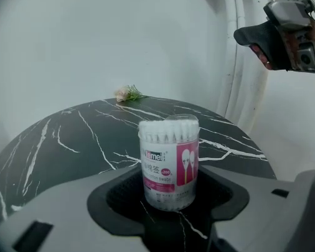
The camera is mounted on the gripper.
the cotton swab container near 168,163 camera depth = 62 millimetres
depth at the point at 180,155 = 61 millimetres
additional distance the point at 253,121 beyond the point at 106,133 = 148 millimetres
